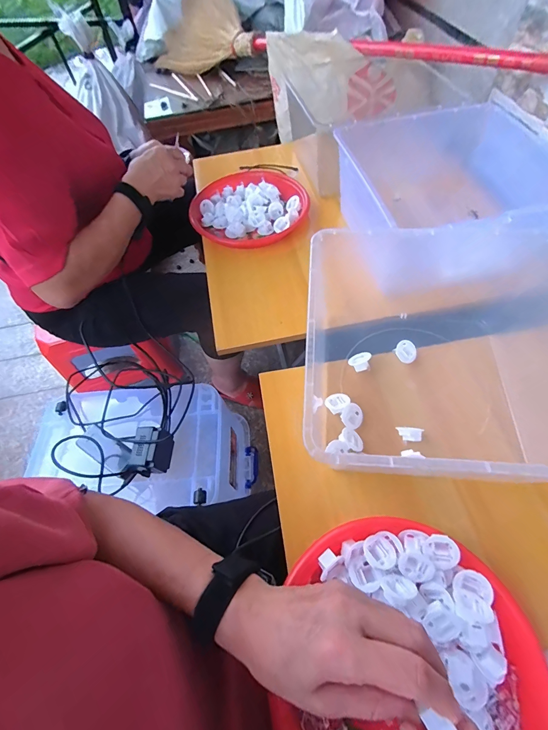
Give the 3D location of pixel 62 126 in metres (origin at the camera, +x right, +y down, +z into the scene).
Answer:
(-0.307, -0.347, 0.473)

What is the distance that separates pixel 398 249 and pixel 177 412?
53.7 cm

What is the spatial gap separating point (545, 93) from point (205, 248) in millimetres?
674

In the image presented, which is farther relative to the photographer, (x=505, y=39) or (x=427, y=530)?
(x=505, y=39)

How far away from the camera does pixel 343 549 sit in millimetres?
341

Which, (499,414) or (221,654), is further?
(499,414)

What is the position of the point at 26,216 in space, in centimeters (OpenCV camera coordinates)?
(-32.7, -19.6, 43.0)

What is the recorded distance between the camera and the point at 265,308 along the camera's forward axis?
1.819 feet

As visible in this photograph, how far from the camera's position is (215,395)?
0.74 m

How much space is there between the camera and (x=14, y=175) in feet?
1.34

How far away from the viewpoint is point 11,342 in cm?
112.3

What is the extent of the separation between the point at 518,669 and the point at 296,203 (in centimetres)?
72.7

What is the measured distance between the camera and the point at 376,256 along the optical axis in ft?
1.72

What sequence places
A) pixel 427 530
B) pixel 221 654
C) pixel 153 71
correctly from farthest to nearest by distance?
1. pixel 153 71
2. pixel 427 530
3. pixel 221 654

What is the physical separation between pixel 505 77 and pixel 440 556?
2.923 feet

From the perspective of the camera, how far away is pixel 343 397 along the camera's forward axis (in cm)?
43.9

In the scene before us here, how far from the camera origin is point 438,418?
17.16 inches

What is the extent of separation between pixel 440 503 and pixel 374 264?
0.36 m

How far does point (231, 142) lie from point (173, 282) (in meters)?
0.74

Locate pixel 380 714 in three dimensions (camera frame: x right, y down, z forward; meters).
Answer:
(0.064, 0.210, 0.195)

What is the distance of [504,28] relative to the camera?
2.094 ft

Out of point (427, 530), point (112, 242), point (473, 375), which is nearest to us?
point (427, 530)
